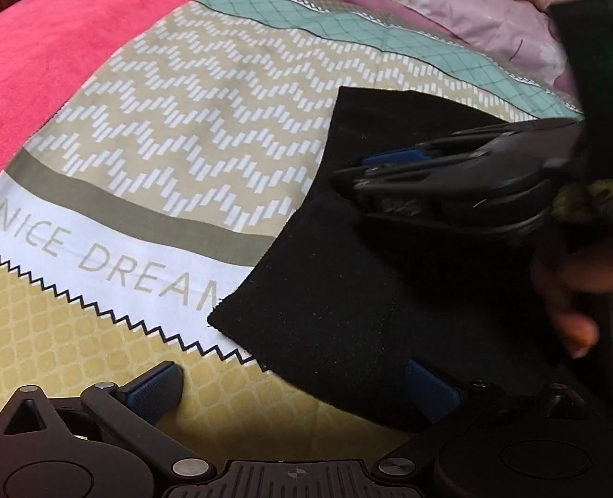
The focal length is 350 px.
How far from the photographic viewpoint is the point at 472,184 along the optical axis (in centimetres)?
12.6

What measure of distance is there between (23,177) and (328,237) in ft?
0.668

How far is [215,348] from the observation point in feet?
0.497

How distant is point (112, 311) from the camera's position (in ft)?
0.496

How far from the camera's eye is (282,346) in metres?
0.155

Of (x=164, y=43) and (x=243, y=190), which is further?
(x=164, y=43)

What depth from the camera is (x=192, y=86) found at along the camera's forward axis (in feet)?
0.851

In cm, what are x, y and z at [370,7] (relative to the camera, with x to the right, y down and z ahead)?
(16.6, -61.8, 72.2)

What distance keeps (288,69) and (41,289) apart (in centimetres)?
27.9

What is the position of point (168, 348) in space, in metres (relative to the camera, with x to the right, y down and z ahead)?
(-0.063, 0.045, 0.147)

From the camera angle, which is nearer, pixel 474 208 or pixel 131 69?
pixel 474 208

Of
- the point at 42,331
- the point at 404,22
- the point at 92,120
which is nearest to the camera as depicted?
the point at 42,331

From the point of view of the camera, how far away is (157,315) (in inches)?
6.13

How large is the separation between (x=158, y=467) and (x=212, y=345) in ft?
0.314

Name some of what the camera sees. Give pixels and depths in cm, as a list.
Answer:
- black pants [354,262]: 18.7 cm
- patterned bedsheet [167,149]: 22.2 cm

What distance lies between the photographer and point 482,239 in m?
0.131

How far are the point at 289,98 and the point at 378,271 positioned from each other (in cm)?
18.2

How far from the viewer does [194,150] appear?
23.0cm
